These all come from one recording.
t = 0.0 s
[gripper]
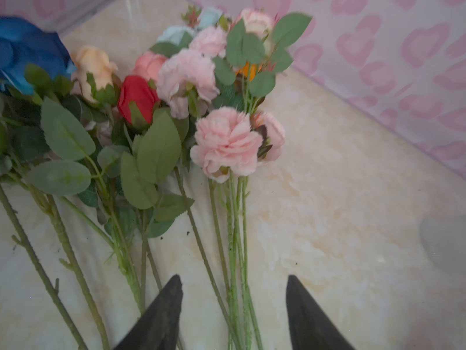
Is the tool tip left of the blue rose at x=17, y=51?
No
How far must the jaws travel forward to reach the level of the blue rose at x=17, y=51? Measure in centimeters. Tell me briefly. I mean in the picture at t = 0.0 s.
About 12.5 centimeters along the axis.
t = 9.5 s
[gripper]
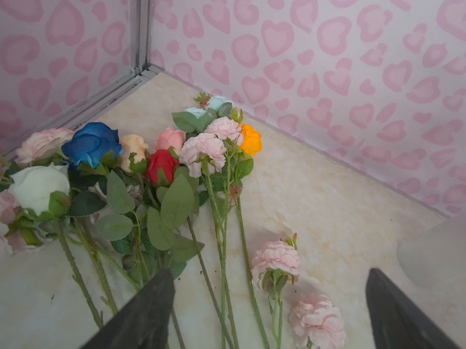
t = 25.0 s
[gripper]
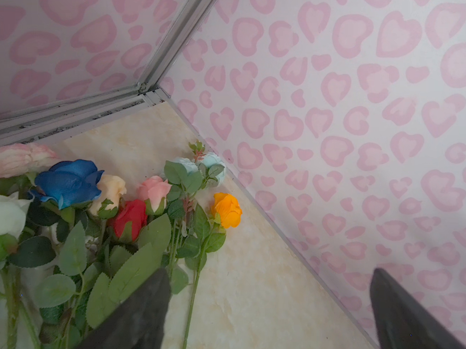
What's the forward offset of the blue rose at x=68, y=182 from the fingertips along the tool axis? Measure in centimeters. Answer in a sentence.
That'd be 16.4 centimeters.
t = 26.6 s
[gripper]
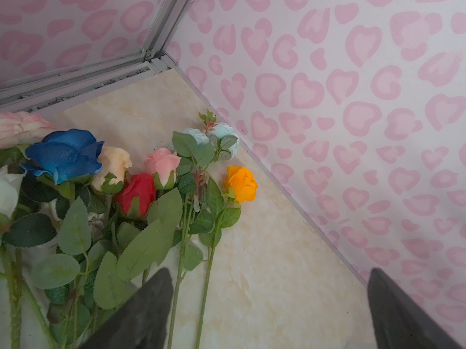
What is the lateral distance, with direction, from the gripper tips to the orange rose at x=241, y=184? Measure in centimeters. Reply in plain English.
4.4 centimeters left to line up with the orange rose at x=241, y=184.
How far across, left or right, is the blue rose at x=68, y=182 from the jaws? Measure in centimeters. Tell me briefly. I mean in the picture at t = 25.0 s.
22.1 centimeters left, approximately.
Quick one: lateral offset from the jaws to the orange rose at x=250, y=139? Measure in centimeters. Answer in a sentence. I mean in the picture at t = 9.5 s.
I'd say 3.0 centimeters left.
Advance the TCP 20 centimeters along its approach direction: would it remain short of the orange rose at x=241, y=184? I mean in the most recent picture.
Yes
